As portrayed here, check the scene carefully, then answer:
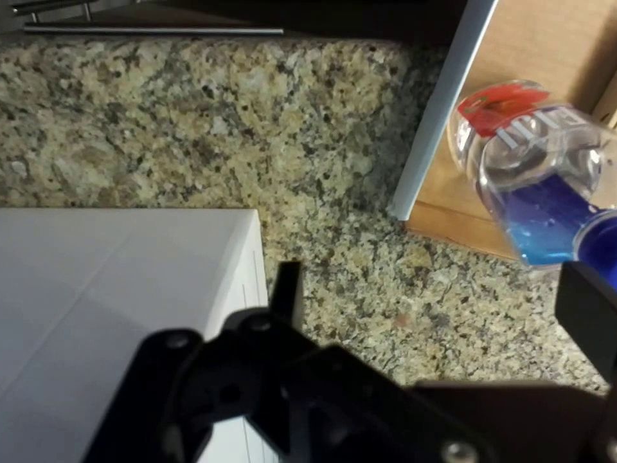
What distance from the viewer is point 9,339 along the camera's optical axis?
0.778ft

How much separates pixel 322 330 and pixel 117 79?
251mm

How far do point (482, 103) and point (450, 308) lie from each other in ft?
0.625

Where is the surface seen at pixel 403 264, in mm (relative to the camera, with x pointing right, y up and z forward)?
(78, -27, 379)

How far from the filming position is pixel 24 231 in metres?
0.336

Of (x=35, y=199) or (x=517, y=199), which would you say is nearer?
(x=517, y=199)

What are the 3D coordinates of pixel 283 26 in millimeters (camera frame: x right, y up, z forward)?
(-16, 134, 309)

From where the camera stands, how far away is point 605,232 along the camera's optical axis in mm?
170

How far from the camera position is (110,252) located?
309 mm

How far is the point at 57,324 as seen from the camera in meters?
0.246

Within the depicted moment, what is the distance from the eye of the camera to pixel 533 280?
0.380 meters

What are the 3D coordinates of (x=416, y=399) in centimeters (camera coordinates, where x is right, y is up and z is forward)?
(1.9, -2.9, 7.9)

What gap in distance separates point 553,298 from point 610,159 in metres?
0.227

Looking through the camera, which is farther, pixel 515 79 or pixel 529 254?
pixel 515 79

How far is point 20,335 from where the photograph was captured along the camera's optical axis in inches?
9.44

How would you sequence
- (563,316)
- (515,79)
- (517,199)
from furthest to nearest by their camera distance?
1. (515,79)
2. (517,199)
3. (563,316)

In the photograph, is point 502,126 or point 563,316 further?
point 502,126

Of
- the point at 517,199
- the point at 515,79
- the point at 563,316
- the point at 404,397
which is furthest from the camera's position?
the point at 515,79

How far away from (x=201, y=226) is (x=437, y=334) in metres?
0.225

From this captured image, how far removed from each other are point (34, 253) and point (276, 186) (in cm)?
16.0

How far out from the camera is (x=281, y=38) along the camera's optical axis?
308mm

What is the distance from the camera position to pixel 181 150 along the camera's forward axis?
1.124 ft

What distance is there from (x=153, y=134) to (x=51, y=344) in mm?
161
